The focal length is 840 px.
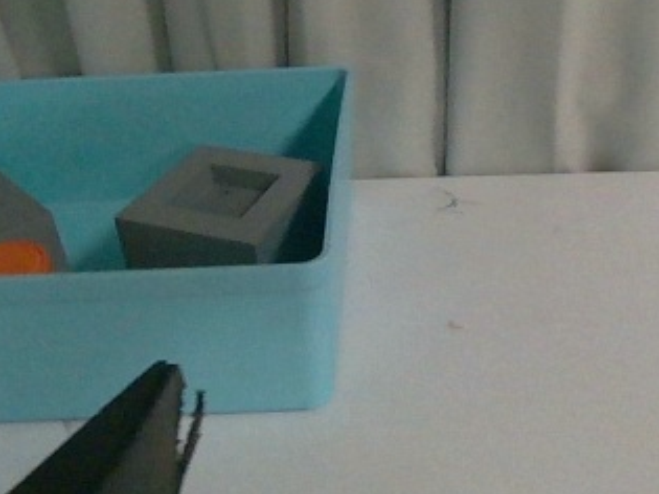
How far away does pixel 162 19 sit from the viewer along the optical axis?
0.588 metres

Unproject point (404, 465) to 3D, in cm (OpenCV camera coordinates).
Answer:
(3.8, 10.8, 42.0)

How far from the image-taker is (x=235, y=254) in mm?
452

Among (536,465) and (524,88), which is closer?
(536,465)

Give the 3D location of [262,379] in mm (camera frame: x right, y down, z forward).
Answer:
(-33, 68, 440)

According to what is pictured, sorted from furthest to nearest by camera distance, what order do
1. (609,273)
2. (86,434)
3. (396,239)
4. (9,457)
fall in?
1. (396,239)
2. (609,273)
3. (9,457)
4. (86,434)

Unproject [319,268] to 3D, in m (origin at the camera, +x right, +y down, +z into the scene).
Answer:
(-0.004, 0.010, 0.392)

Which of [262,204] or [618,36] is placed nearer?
[262,204]

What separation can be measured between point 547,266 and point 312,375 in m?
0.186

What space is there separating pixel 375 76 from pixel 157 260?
210 millimetres

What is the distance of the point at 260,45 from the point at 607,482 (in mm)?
360

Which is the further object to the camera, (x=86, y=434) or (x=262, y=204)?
(x=262, y=204)

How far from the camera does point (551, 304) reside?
1.661ft

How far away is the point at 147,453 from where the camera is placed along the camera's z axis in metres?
0.091

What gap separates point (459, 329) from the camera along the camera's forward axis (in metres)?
0.495

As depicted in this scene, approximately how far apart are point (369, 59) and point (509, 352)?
0.231 m

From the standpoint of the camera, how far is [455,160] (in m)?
0.628

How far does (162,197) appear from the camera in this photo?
48.5 centimetres

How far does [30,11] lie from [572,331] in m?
0.430

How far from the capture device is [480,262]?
545 mm

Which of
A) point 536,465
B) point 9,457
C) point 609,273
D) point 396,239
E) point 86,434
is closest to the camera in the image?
point 86,434

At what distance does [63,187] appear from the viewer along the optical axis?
0.637m

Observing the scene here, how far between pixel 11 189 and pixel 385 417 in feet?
0.835
